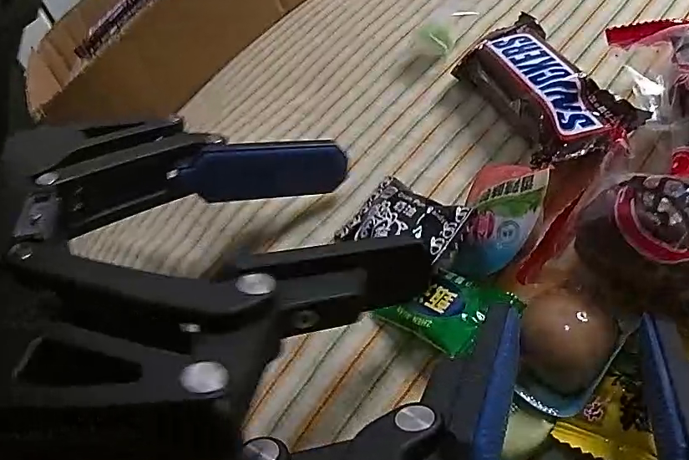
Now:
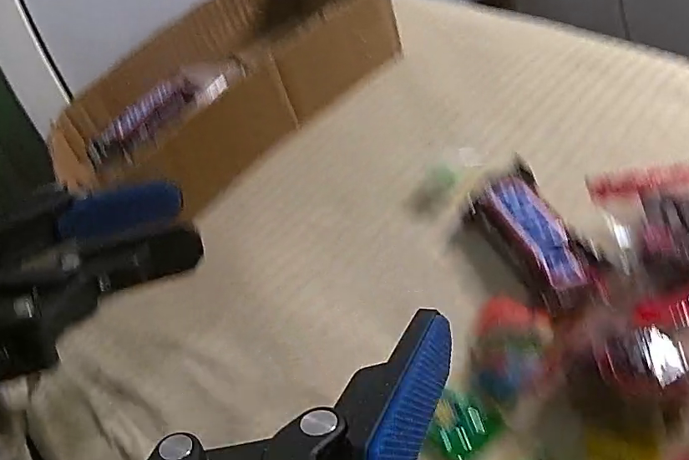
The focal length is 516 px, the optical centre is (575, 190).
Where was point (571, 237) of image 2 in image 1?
[587, 85]
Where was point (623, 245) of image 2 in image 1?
[653, 92]
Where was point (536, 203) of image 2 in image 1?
[544, 47]
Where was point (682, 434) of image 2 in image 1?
out of view
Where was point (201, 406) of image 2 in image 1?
hidden
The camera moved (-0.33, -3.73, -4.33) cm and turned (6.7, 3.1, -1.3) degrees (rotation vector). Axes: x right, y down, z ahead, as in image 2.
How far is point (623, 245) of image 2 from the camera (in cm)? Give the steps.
Same point in image 1: (653, 92)
Lens distortion: small
Without the rotation = (653, 92) rotated by (-6.7, -3.1, 1.3) degrees = (625, 155)
Parallax in y = 155 - 245 = -90 px
Pixels from centre = 155 - 190 = -35 px
Depth = (focal length · move down - pixels from centre · move ahead) / parallax = (516 · (-3.73) - (-35) · (-4.33)) / (-90) = (-1924.68 - 151.55) / (-90) = -2076.23 / (-90) = 23.1 cm
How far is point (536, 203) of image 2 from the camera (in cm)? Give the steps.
Same point in image 1: (544, 47)
Lens distortion: small
Without the rotation = (544, 47) rotated by (-6.7, -3.1, 1.3) degrees = (519, 109)
Parallax in y = 109 - 203 = -94 px
Pixels from centre = 109 - 190 = -81 px
Depth = (focal length · move down - pixels from centre · move ahead) / parallax = (516 · (-3.73) - (-81) · (-4.33)) / (-94) = (-1924.68 - 350.73) / (-94) = -2275.41 / (-94) = 24.2 cm
